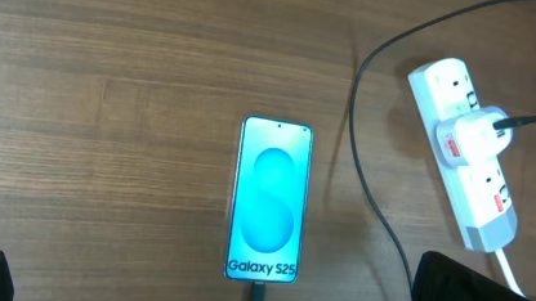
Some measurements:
Only counting the approach direction, the white adapter located at (467, 142) is forward of the fingertip plane by 28 cm.
Laterally, the white adapter located at (467, 142) lies away from the gripper tips by 24 cm right.
The phone located at (269, 202) lies ahead of the gripper tips, along the gripper axis, by 24 cm.
For alignment with the phone located at (269, 202), the direction of travel is right.
